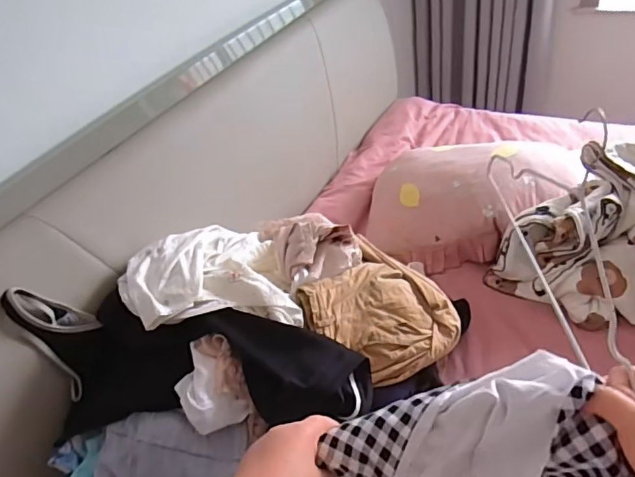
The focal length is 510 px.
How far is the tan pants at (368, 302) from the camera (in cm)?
93.6
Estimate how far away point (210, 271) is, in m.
0.869
